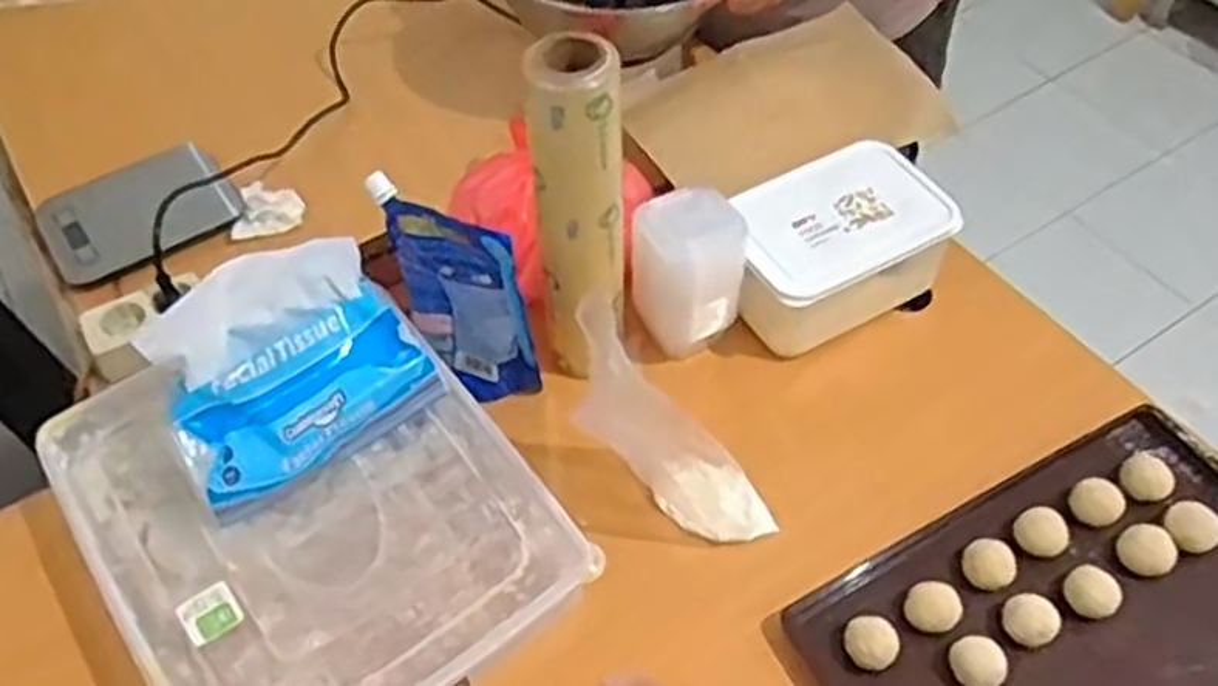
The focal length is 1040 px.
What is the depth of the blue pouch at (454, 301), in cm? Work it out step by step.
Edge pixels: (368, 176), (539, 390)
Actual size ≈ 21.6 cm
Apparent size = √((539 - 368)² + (390 - 176)²) = 274 px
Depth = focal length × actual size / apparent size = 1040 × 21.6 / 274 = 82.0 cm
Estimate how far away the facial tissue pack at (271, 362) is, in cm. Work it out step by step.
Edge pixels: (177, 440), (397, 308)
Actual size ≈ 18.6 cm
Apparent size = √((397 - 177)² + (440 - 308)²) = 257 px
Depth = focal length × actual size / apparent size = 1040 × 18.6 / 257 = 75.3 cm
